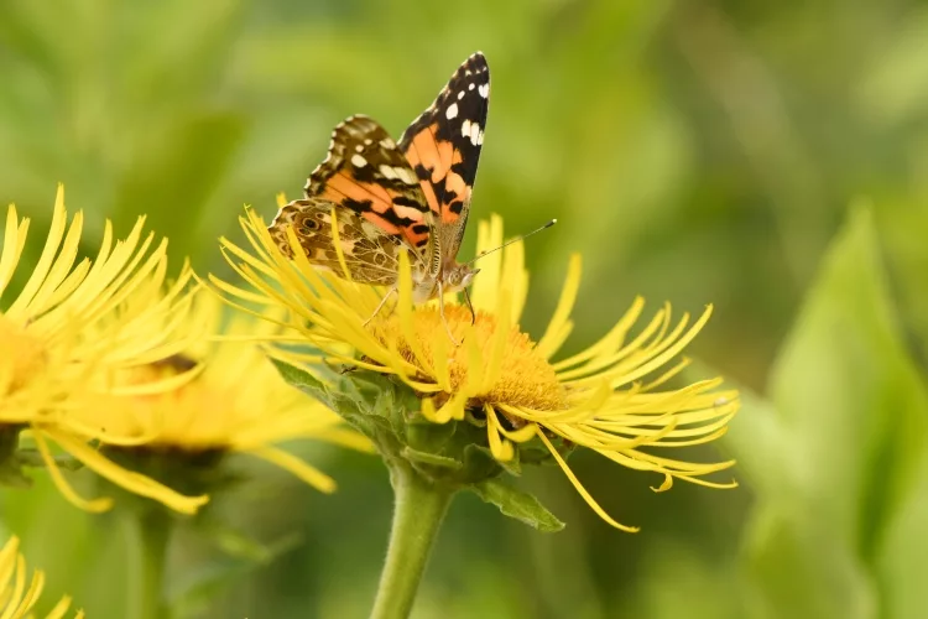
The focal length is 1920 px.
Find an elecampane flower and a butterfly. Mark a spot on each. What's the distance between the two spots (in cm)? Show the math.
Elecampane flower: pixel (506, 360), depth ≈ 25.7 cm
Butterfly: pixel (397, 193), depth ≈ 27.5 cm
Gap across the image ≈ 2.8 cm
Depth gap = 27.5 - 25.7 = 1.8 cm
Straight-line distance = sqrt(gap across the image^2 + depth gap^2) = sqrt(2.8^2 + 1.8^2) = 3.3 cm
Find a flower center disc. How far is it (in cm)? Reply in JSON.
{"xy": [514, 365], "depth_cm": 25.7}
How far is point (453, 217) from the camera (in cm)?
28.8
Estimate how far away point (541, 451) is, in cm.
25.2
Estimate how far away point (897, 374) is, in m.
0.299
